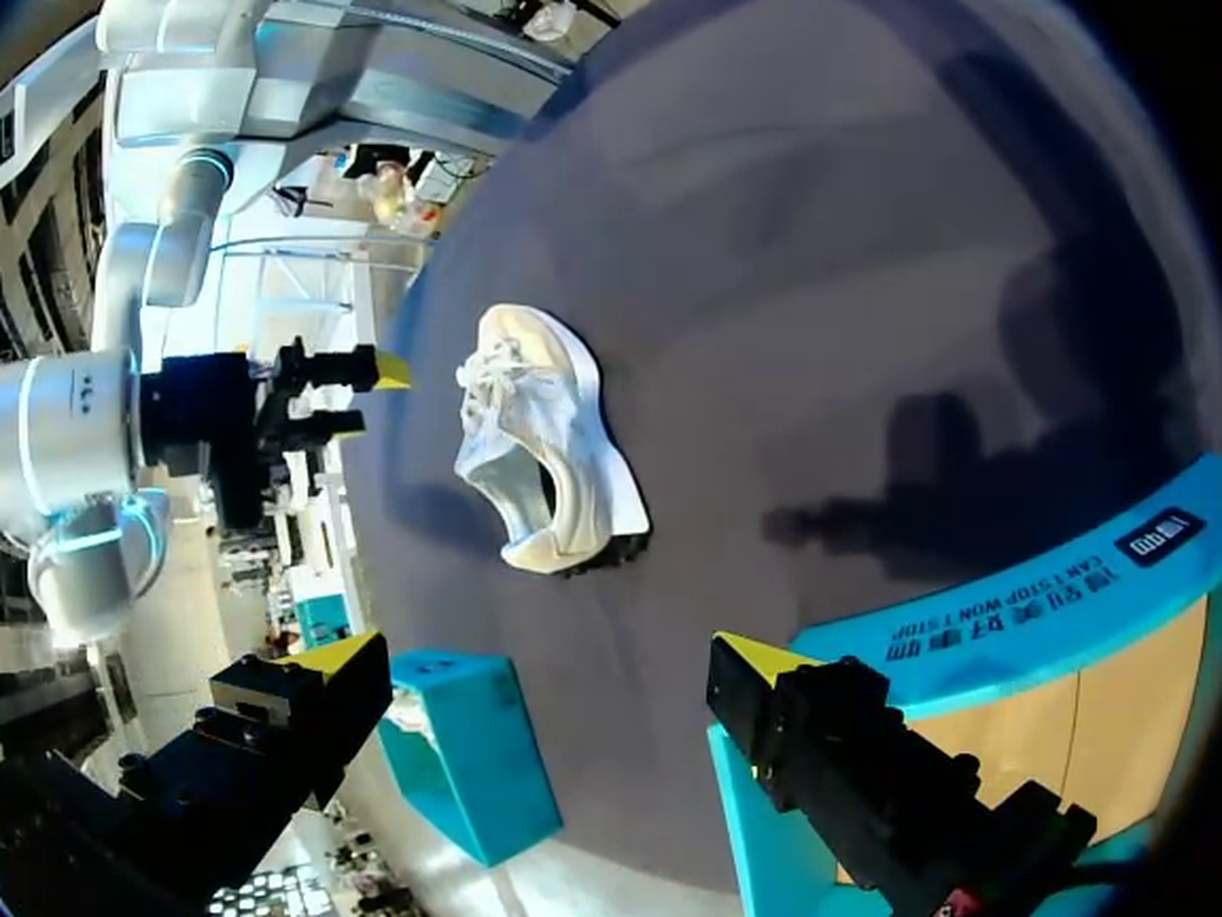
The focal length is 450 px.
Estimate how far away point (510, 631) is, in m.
0.57
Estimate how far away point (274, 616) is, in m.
3.70
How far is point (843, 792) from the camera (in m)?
0.04
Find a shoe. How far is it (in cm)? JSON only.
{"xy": [537, 451], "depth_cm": 35.3}
